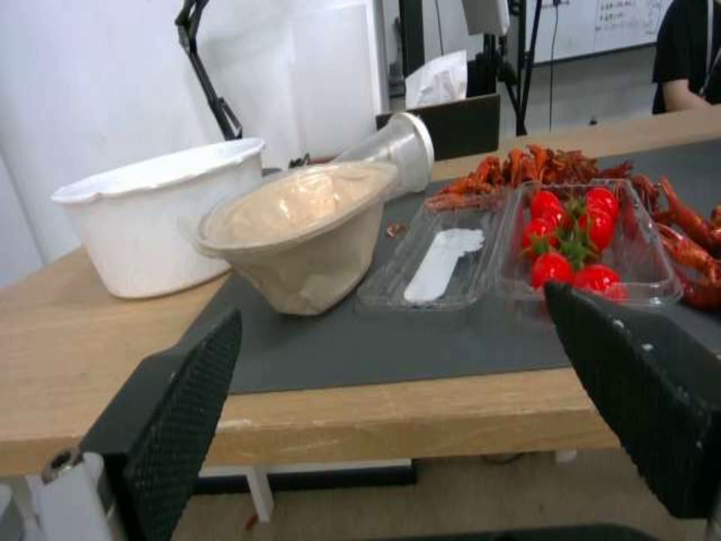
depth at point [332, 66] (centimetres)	73.3
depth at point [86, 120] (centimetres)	84.2
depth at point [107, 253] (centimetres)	36.7
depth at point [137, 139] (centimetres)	84.6
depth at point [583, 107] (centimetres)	248.4
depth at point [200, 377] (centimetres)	9.0
